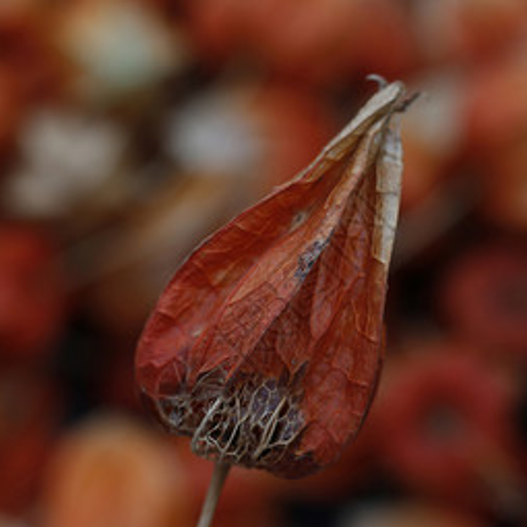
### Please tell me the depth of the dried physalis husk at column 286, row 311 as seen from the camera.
19.7 centimetres

